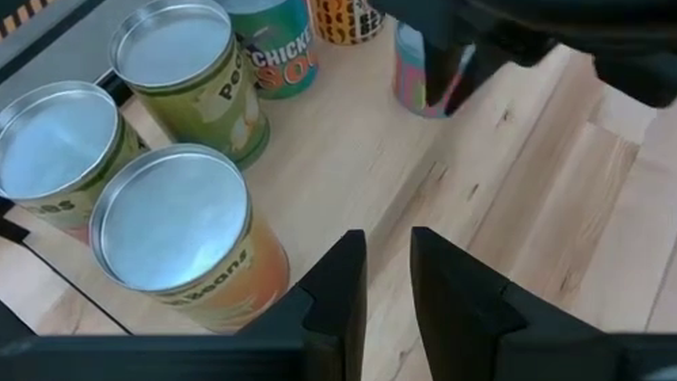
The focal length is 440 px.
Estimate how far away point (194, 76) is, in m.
0.228
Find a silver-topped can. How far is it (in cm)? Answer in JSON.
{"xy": [60, 141], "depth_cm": 21.5}
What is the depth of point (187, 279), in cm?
17.1
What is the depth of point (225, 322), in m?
0.224
